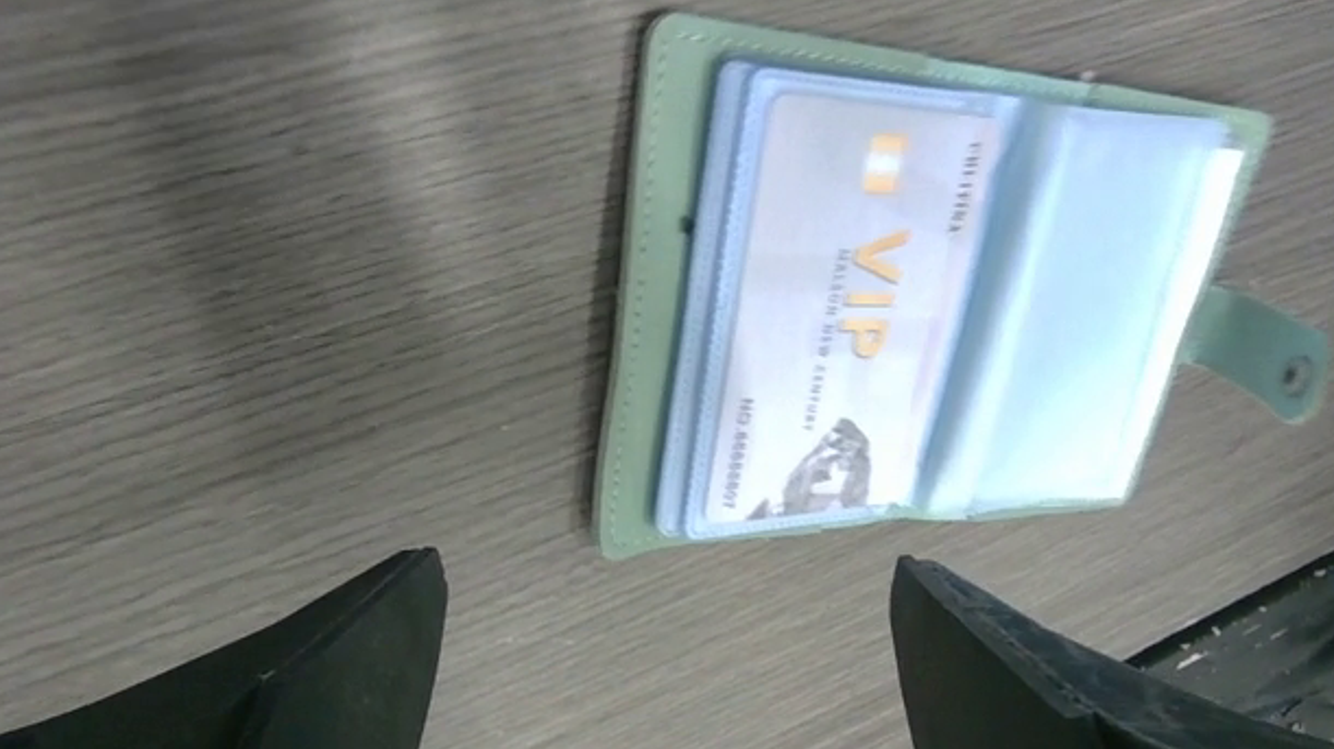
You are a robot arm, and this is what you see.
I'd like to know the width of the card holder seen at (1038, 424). 10.0 centimetres
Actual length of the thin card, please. 8.6 centimetres
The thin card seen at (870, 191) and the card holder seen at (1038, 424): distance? 8.0 centimetres
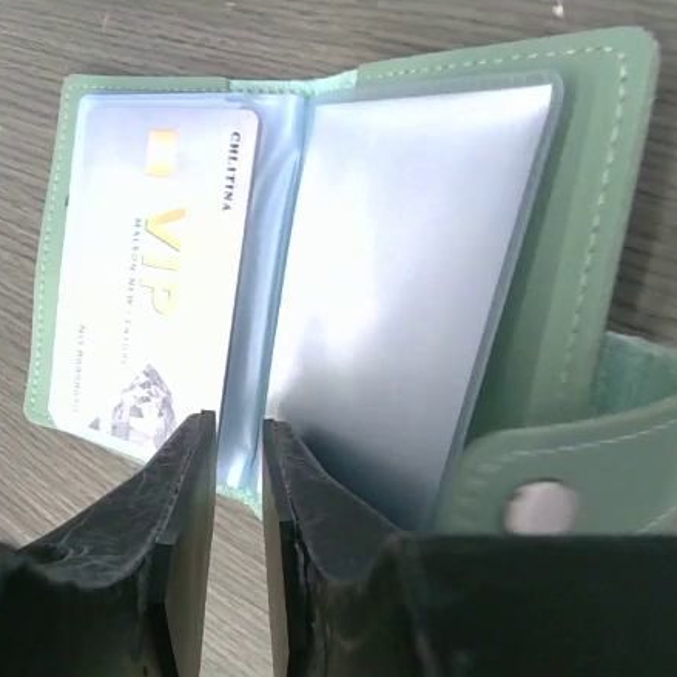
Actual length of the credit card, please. 9.0 centimetres
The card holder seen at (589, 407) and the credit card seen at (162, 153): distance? 11.2 centimetres
